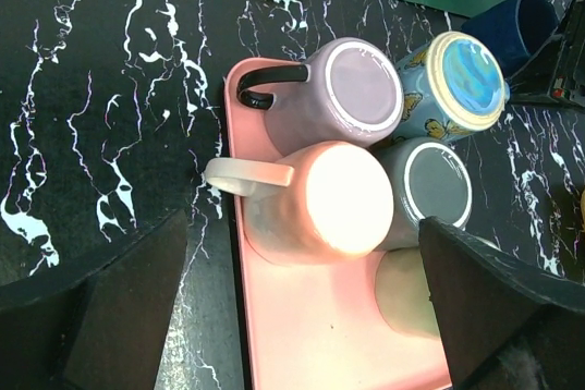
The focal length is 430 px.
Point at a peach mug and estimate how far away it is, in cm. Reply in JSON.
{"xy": [317, 206], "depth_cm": 26.8}
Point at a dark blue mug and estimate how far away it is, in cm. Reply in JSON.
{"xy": [519, 24], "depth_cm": 47.5}
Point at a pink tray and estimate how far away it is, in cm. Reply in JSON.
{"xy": [329, 366], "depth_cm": 34.5}
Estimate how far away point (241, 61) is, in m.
0.354
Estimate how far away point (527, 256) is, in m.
0.498
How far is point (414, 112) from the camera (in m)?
0.341
